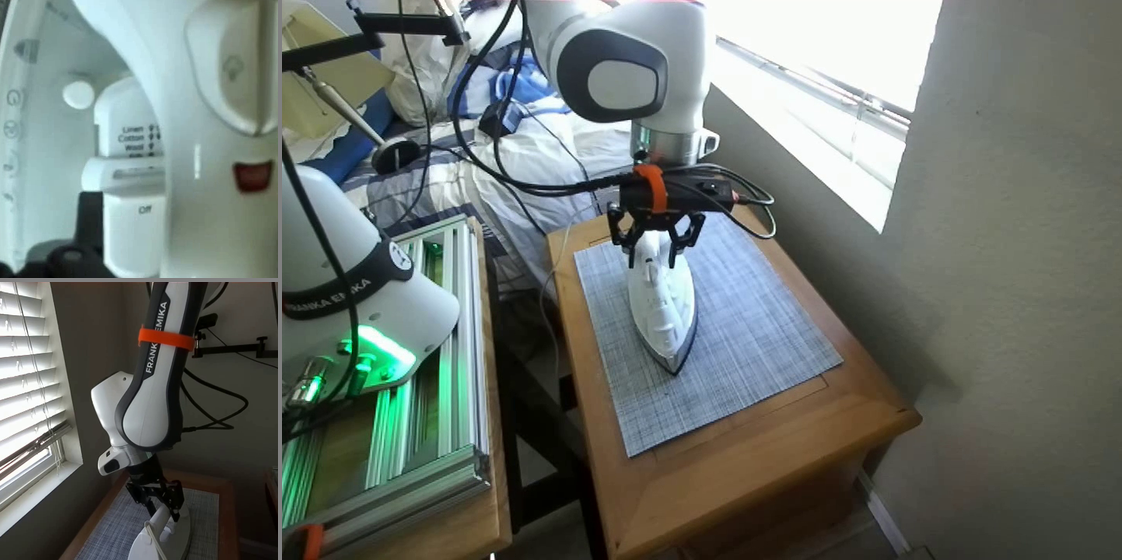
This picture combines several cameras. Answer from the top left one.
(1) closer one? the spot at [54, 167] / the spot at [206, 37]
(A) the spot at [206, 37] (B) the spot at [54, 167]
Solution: A
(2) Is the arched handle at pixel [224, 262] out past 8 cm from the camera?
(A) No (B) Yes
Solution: B
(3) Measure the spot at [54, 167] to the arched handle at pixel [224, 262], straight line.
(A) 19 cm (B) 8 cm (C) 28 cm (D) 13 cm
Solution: B
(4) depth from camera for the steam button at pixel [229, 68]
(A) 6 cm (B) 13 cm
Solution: B
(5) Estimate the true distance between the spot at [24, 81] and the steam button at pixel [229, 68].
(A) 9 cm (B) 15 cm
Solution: A
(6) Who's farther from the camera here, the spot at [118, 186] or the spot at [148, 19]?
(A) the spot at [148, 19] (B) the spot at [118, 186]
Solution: B
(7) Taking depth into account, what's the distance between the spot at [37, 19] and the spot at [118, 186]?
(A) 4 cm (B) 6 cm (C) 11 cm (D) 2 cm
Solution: B
